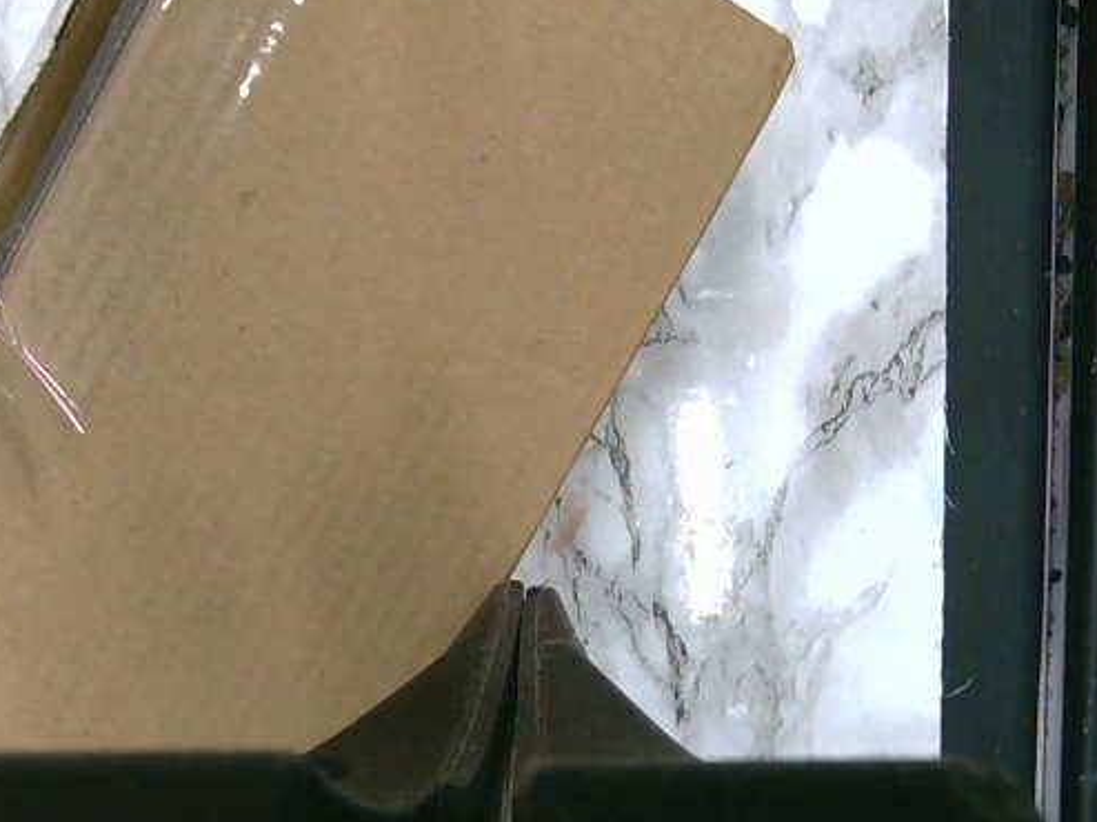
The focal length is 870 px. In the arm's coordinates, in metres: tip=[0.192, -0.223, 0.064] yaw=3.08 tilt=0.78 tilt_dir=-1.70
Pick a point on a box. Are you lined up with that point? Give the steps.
Box: at (369, 214)
Going straight down, the gripper lands at: (519, 557)
Gap right in the image ≈ -0.024 m
Gap up in the image ≈ 0.065 m
Image right, in the arm's axes = (cos(yaw), sin(yaw)) = (cos(3.08), sin(3.08)) = (-0.998, 0.062)
Image up, in the arm's axes = (-sin(yaw), cos(yaw)) = (-0.062, -0.998)
Move = gap right × image right + gap up × image up = -0.024 × (-0.998, 0.062) + 0.065 × (-0.062, -0.998) = (0.020, -0.066) m
Goal = tip + move = (0.192, -0.223) + (0.020, -0.066) = (0.212, -0.289) m
Distance to move = √(0.020² + (-0.066)²) = 0.069 m
Lined up (within 0.02 m)? 0.069 ≥ 0.02, so no
